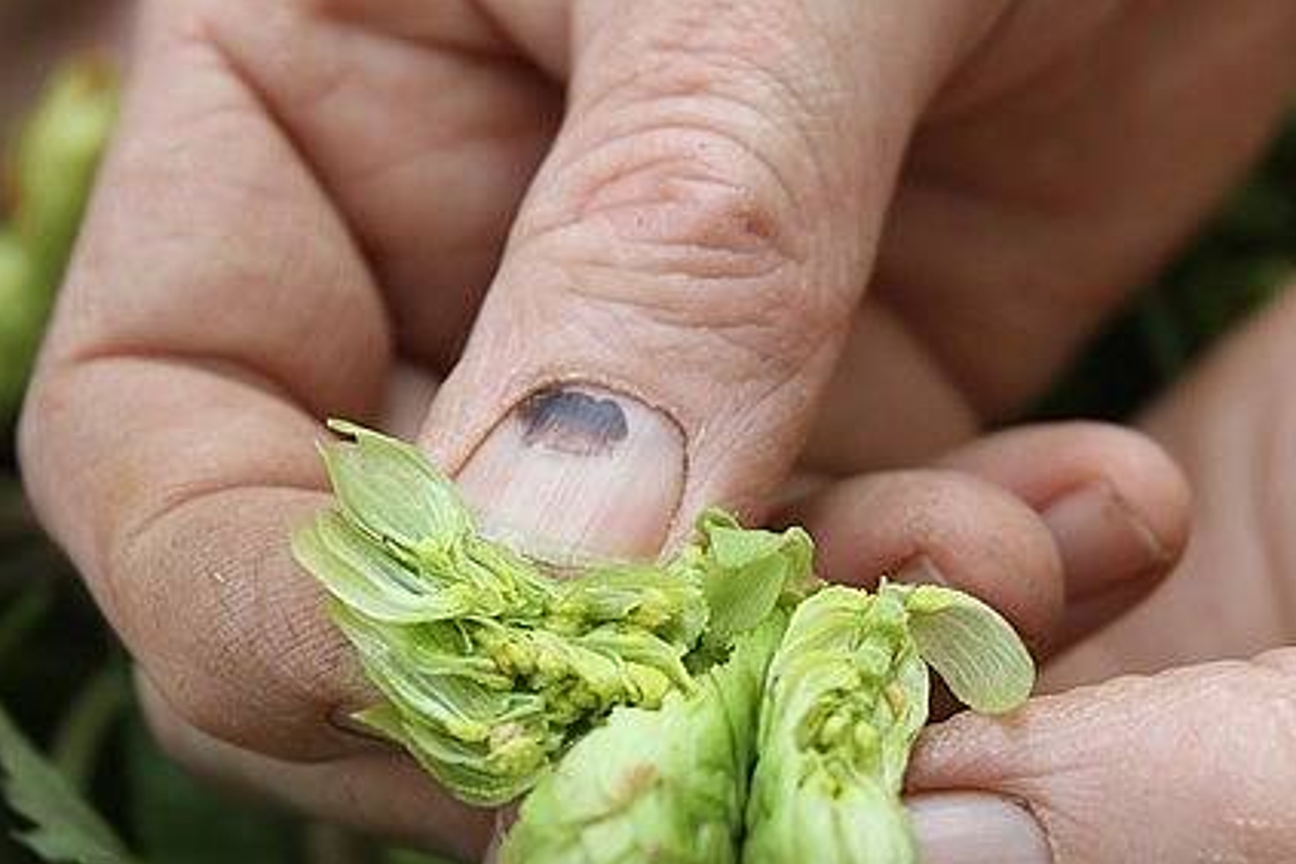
Question: Work out how far the opened hop cone at (657, 712) is from the camera's viewpoint.
Answer: Approx. 26.1 cm.

